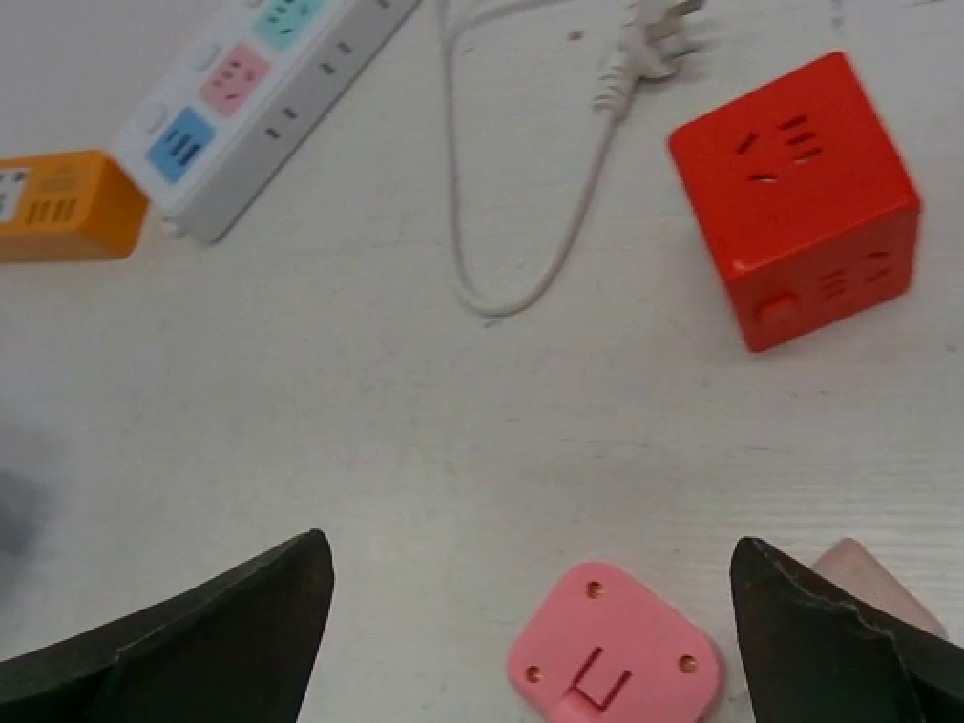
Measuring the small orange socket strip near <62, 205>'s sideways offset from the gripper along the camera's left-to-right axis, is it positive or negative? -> negative
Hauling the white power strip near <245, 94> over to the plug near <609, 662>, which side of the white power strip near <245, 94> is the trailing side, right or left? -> left
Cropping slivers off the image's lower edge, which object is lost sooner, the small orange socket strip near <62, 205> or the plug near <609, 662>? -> the plug
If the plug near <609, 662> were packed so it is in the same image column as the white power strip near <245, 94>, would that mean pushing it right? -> no
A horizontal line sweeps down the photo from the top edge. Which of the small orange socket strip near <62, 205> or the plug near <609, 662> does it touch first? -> the small orange socket strip
